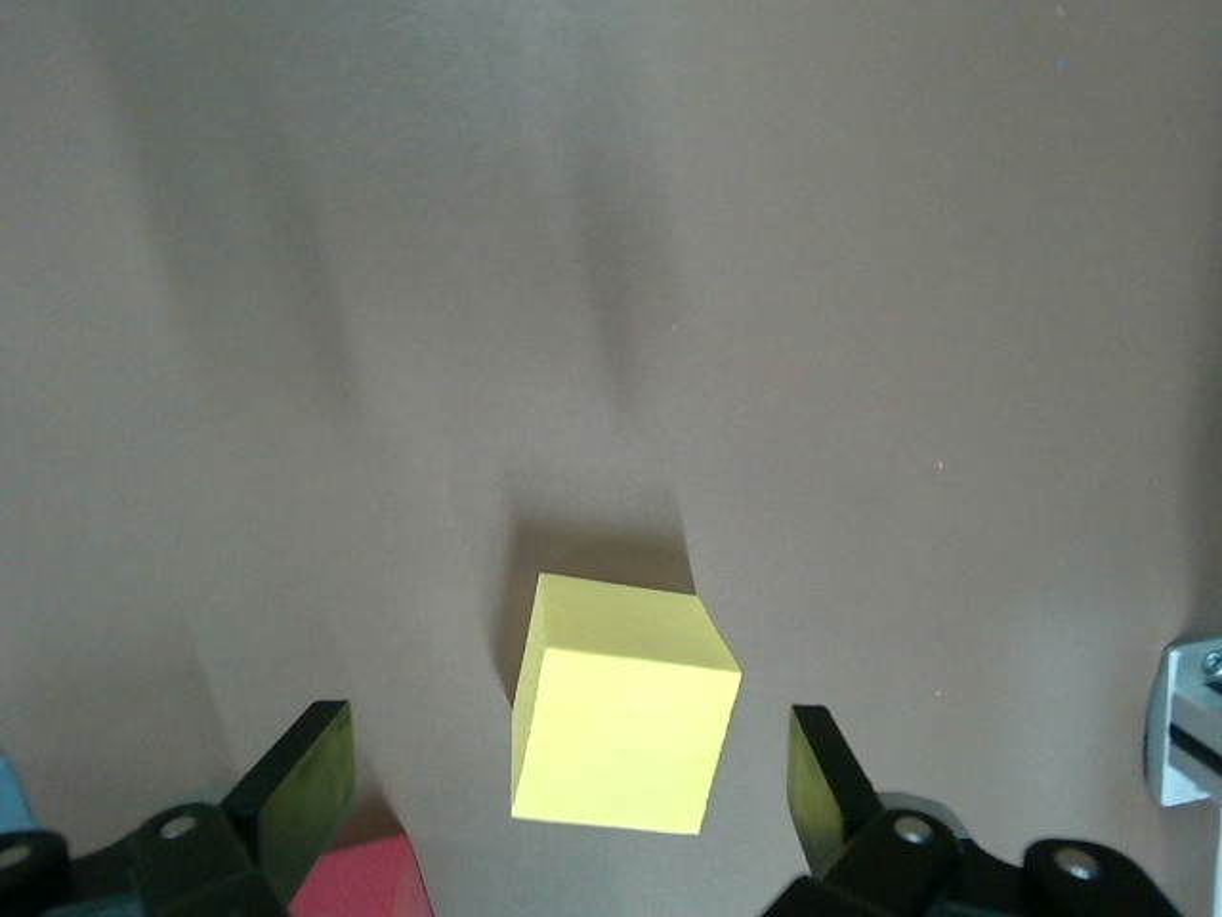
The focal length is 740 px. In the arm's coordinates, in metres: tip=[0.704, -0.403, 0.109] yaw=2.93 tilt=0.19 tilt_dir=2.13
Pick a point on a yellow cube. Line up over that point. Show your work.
Yellow cube: at (631, 677)
Spot straight below the gripper: (553, 616)
Gap right in the image: about 0.023 m
Gap up in the image: about -0.015 m
Image right, in the arm's axes = (cos(yaw), sin(yaw)) = (cos(2.93), sin(2.93)) = (-0.978, 0.210)
Image up, in the arm's axes = (-sin(yaw), cos(yaw)) = (-0.210, -0.978)
Move = gap right * image right + gap up * image up = 0.023 * (-0.978, 0.210) + (-0.015) * (-0.210, -0.978) = (-0.019, 0.019) m
Target = tip + move = (0.704, -0.403) + (-0.019, 0.019) = (0.685, -0.384) m
Distance to move = sqrt((-0.019)^2 + 0.019^2) = 0.027 m
Lined up before the move (within 0.02 m)? 0.027 >= 0.02, so no
